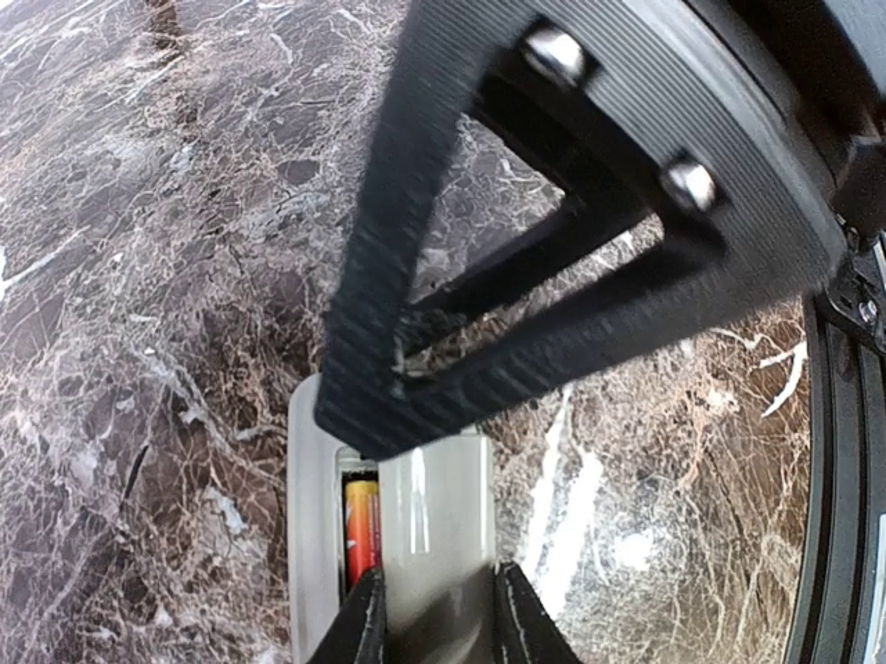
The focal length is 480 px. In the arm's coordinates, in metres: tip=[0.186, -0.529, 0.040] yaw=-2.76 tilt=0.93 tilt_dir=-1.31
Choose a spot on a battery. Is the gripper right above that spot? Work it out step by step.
Battery: pixel (362, 491)
Going straight down, the gripper lands at: (442, 585)
Error right in the image ≈ -0.018 m
Error up in the image ≈ 0.021 m
Image right, in the arm's axes = (cos(yaw), sin(yaw)) = (cos(-2.76), sin(-2.76)) = (-0.928, -0.372)
Image up, in the arm's axes = (-sin(yaw), cos(yaw)) = (0.372, -0.928)
Move = error right · image right + error up · image up = -0.018 · (-0.928, -0.372) + 0.021 · (0.372, -0.928) = (0.025, -0.013) m
Target = tip + move = (0.186, -0.529) + (0.025, -0.013) = (0.211, -0.542) m
Distance to move = √(0.025² + (-0.013)²) = 0.028 m
Lined up (within 0.02 m)? 0.028 ≥ 0.02, so no
